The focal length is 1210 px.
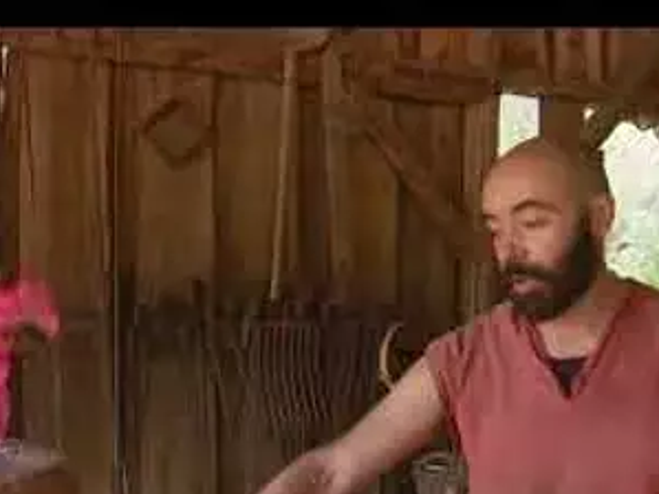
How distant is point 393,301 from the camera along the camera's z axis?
2.77 meters

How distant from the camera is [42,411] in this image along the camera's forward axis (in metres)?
2.34

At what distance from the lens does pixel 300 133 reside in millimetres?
2652

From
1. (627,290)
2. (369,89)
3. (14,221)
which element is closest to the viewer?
(627,290)

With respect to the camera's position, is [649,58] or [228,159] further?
[649,58]

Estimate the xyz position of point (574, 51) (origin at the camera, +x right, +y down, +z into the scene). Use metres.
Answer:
(0.59, -0.47, 2.96)

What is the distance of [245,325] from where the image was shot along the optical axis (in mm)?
2518

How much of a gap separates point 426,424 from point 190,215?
3.24 feet

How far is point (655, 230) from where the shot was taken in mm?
2971

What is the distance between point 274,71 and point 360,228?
1.32ft

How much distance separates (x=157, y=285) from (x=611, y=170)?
1.18 meters

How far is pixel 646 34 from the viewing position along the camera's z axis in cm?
299

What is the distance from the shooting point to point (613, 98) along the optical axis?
300cm

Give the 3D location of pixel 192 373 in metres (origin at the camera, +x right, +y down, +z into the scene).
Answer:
(-0.29, 0.27, 2.51)

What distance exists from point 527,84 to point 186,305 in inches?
39.5

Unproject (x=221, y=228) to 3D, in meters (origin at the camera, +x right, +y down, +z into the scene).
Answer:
(-0.23, -0.04, 2.56)

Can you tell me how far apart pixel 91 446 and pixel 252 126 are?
0.76 m

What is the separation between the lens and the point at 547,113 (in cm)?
294

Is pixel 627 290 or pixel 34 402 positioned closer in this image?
pixel 627 290

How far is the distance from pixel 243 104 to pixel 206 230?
29 cm

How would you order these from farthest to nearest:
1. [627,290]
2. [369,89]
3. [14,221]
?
[369,89] → [14,221] → [627,290]

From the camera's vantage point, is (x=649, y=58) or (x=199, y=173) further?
(x=649, y=58)

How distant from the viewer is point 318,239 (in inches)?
105
